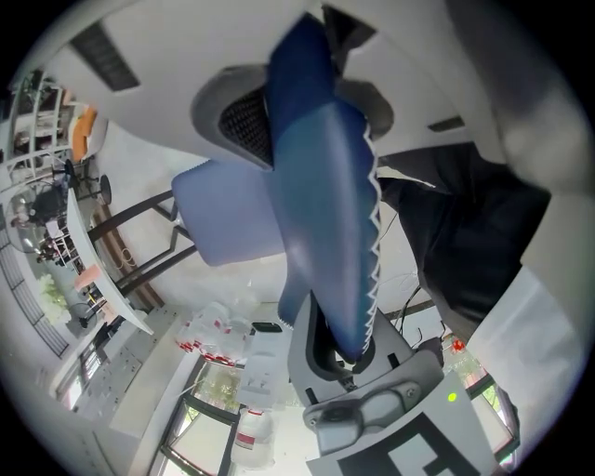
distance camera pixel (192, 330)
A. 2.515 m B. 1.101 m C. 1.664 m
B.
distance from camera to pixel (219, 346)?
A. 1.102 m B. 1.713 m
A.
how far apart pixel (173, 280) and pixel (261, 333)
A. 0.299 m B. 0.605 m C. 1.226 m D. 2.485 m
C.
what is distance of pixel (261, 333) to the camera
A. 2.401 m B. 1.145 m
B.
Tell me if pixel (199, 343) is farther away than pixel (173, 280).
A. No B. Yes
A.
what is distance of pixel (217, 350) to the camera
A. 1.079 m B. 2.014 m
A.
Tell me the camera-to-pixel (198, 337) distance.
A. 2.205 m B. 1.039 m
B.
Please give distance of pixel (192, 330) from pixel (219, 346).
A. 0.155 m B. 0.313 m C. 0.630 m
B.
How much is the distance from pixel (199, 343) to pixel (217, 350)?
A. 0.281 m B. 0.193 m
B.
